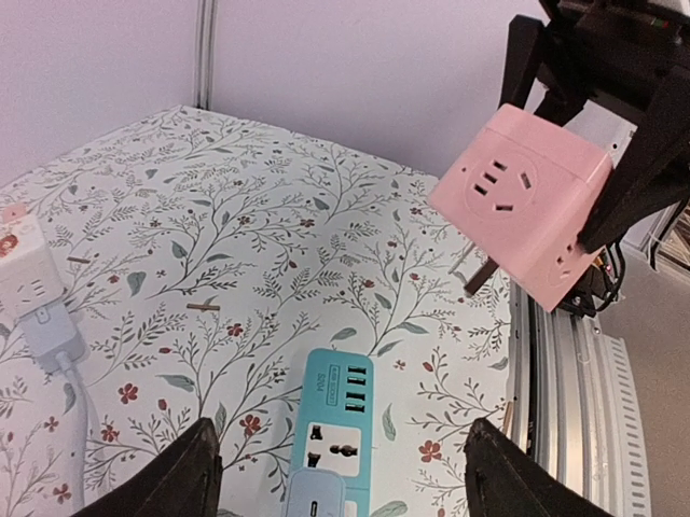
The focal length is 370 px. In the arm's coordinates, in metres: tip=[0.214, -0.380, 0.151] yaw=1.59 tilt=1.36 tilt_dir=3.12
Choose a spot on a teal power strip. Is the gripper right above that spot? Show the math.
Teal power strip: pixel (336, 406)
Spot straight below the gripper: (311, 505)
Error right in the picture ≈ 0.018 m
Error up in the picture ≈ 0.079 m
Picture right, in the arm's axes = (cos(yaw), sin(yaw)) = (cos(1.59), sin(1.59)) = (-0.019, 1.000)
Picture up, in the arm's axes = (-sin(yaw), cos(yaw)) = (-1.000, -0.019)
Move = error right × picture right + error up × picture up = 0.018 × (-0.019, 1.000) + 0.079 × (-1.000, -0.019) = (-0.079, 0.016) m
New position = tip + move = (0.214, -0.380) + (-0.079, 0.016) = (0.135, -0.364) m
Distance to move = √((-0.079)² + 0.016²) = 0.081 m
Lined up (within 0.02 m)? 0.081 ≥ 0.02, so no
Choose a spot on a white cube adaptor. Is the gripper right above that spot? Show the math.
White cube adaptor: pixel (29, 277)
Spot straight below the gripper: (311, 505)
Error right in the picture ≈ -0.229 m
Error up in the picture ≈ 0.114 m
Picture right, in the arm's axes = (cos(yaw), sin(yaw)) = (cos(1.59), sin(1.59)) = (-0.019, 1.000)
Picture up, in the arm's axes = (-sin(yaw), cos(yaw)) = (-1.000, -0.019)
Move = error right × picture right + error up × picture up = -0.229 × (-0.019, 1.000) + 0.114 × (-1.000, -0.019) = (-0.110, -0.231) m
New position = tip + move = (0.214, -0.380) + (-0.110, -0.231) = (0.104, -0.611) m
Distance to move = √((-0.110)² + (-0.231)²) = 0.256 m
Lined up (within 0.02 m)? 0.256 ≥ 0.02, so no
